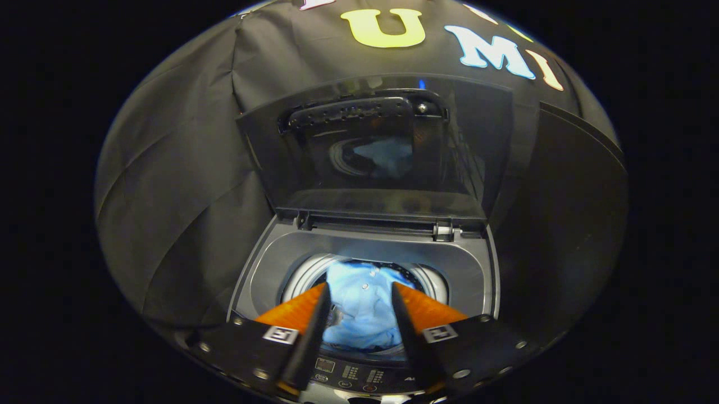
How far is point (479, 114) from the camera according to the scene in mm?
145

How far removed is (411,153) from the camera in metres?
0.205

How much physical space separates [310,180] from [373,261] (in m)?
0.184

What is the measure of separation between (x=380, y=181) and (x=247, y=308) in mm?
299

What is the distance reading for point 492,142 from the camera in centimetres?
16.1

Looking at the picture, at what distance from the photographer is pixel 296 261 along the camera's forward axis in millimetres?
320

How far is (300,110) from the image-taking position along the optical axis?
0.585 feet

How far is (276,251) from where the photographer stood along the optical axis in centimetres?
29.6

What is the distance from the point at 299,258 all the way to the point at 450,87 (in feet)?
1.247

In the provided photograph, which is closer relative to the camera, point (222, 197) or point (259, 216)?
point (222, 197)

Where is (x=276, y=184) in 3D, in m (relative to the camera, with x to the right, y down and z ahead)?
(-0.148, -0.048, 0.280)

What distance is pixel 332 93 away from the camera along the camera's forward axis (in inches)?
6.32

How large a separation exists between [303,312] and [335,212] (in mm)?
215

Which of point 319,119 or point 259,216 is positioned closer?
point 319,119

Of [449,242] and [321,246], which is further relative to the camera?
[321,246]

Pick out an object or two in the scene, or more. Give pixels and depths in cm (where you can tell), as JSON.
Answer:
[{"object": "light blue buttoned garment", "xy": [359, 308]}, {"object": "control panel", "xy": [351, 373]}, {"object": "top-loading washing machine", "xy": [281, 247], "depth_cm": 30.2}, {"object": "drum", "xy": [306, 272], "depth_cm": 31.3}]

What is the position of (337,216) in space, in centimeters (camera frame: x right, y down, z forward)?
(-4.4, 1.3, 29.9)

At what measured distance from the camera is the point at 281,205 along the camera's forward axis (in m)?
0.317
